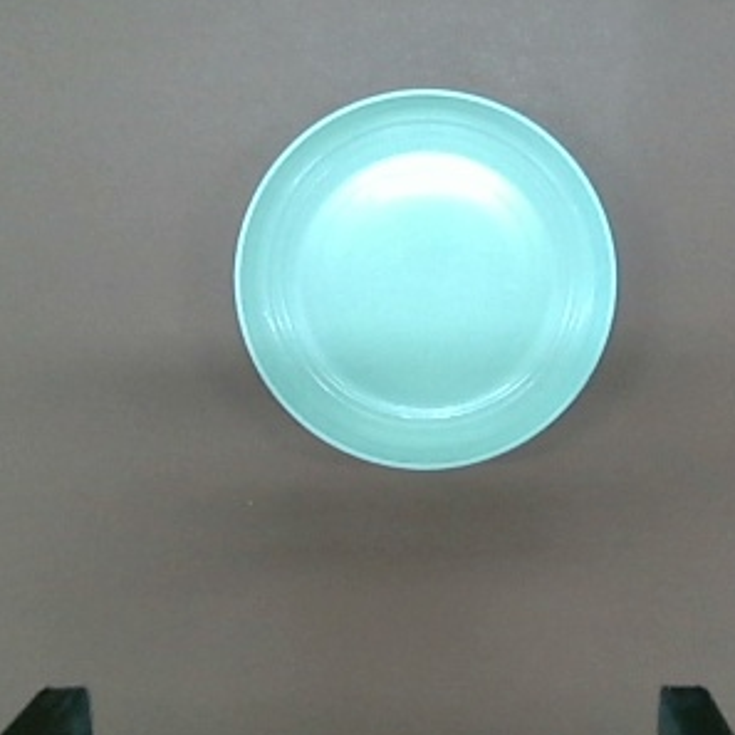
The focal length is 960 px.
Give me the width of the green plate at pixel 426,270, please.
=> 19.5 centimetres wide.
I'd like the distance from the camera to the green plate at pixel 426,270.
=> 51.5 centimetres from the camera.
